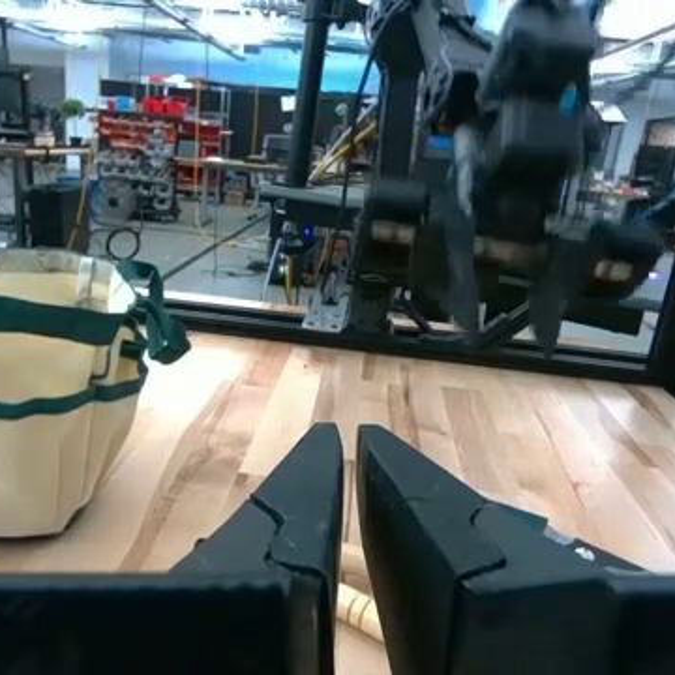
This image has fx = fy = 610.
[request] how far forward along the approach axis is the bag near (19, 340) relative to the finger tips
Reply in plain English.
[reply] The gripper's remaining advance to be level with the bag near (19, 340) is 8.1 in.
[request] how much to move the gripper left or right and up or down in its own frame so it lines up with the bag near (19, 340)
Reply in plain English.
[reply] The in-plane displacement from the gripper axis to the bag near (19, 340) amounts to 6.2 in left and 2.1 in down.
